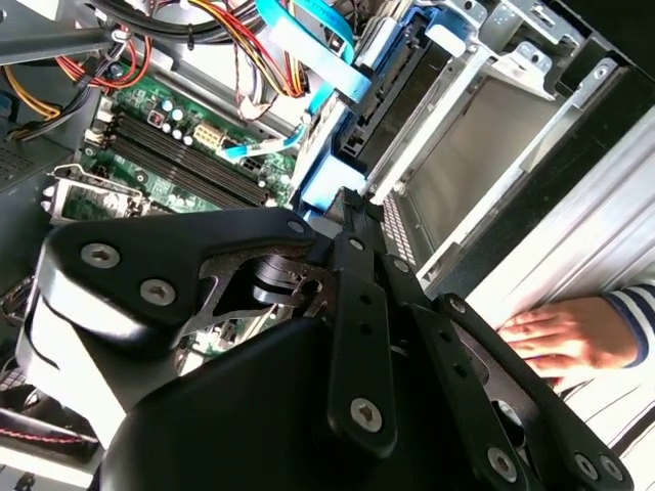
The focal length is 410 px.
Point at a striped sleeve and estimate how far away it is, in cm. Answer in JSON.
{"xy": [632, 302], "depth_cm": 39.7}
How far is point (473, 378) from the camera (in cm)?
8.3
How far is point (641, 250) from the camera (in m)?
0.39
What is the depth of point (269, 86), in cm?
30.8
